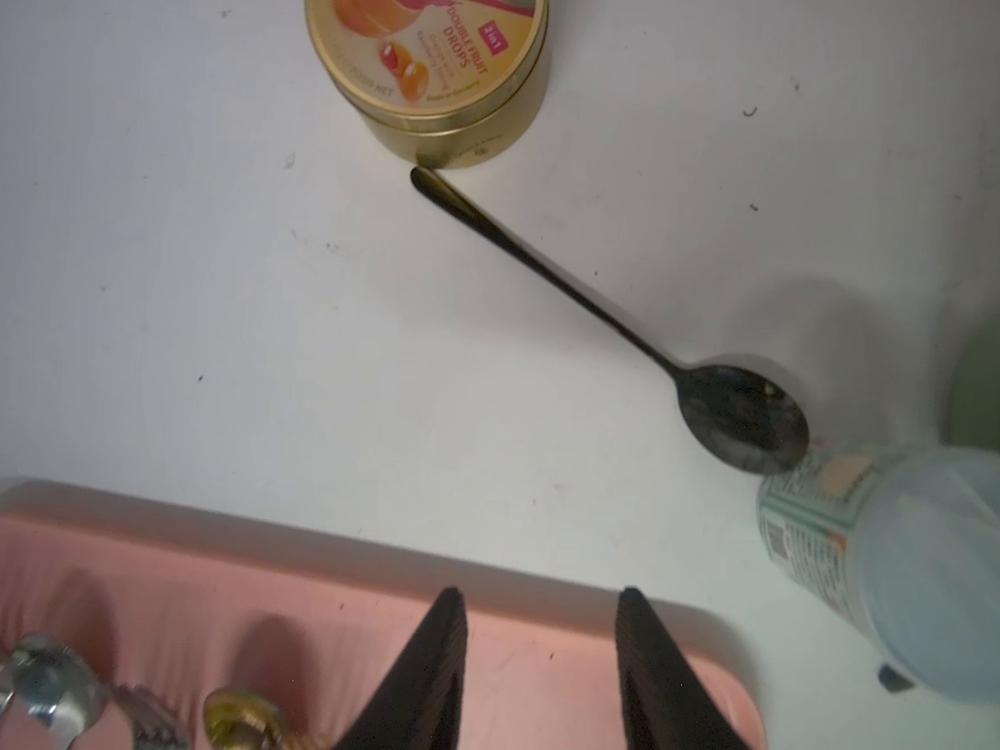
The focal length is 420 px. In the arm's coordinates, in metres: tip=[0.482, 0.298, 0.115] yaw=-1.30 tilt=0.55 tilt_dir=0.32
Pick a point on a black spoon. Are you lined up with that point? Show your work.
Black spoon: pixel (586, 304)
Where the gripper would land: (547, 510)
Offset right in the picture ≈ 0.019 m
Offset up in the picture ≈ 0.089 m
Picture right, in the arm's axes = (cos(yaw), sin(yaw)) = (cos(-1.30), sin(-1.30)) = (0.267, -0.964)
Picture up, in the arm's axes = (-sin(yaw), cos(yaw)) = (0.964, 0.267)
Move = offset right × picture right + offset up × picture up = 0.019 × (0.267, -0.964) + 0.089 × (0.964, 0.267) = (0.091, 0.005) m
Goal = tip + move = (0.482, 0.298) + (0.091, 0.005) = (0.573, 0.303) m
Distance to move = √(0.091² + 0.005²) = 0.091 m
Lined up (within 0.02 m)? 0.091 ≥ 0.02, so no
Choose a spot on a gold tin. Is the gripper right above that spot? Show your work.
Gold tin: pixel (436, 79)
Where the gripper would land: (547, 510)
Offset right in the picture ≈ -0.045 m
Offset up in the picture ≈ 0.165 m
Picture right, in the arm's axes = (cos(yaw), sin(yaw)) = (cos(-1.30), sin(-1.30)) = (0.267, -0.964)
Picture up, in the arm's axes = (-sin(yaw), cos(yaw)) = (0.964, 0.267)
Move = offset right × picture right + offset up × picture up = -0.045 × (0.267, -0.964) + 0.165 × (0.964, 0.267) = (0.147, 0.087) m
Goal = tip + move = (0.482, 0.298) + (0.147, 0.087) = (0.629, 0.385) m
Distance to move = √(0.147² + 0.087²) = 0.171 m
Lined up (within 0.02 m)? 0.171 ≥ 0.02, so no
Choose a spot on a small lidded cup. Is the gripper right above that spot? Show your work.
Small lidded cup: pixel (910, 553)
Where the gripper would land: (547, 510)
Offset right in the picture ≈ 0.107 m
Offset up in the picture ≈ 0.005 m, after correcting for the viewing angle (in raw pixels, the point is below the landing spot)
Picture right, in the arm's axes = (cos(yaw), sin(yaw)) = (cos(-1.30), sin(-1.30)) = (0.267, -0.964)
Picture up, in the arm's axes = (-sin(yaw), cos(yaw)) = (0.964, 0.267)
Move = offset right × picture right + offset up × picture up = 0.107 × (0.267, -0.964) + 0.005 × (0.964, 0.267) = (0.033, -0.102) m
Goal = tip + move = (0.482, 0.298) + (0.033, -0.102) = (0.515, 0.196) m
Distance to move = √(0.033² + (-0.102)²) = 0.107 m
Lined up (within 0.02 m)? 0.107 ≥ 0.02, so no
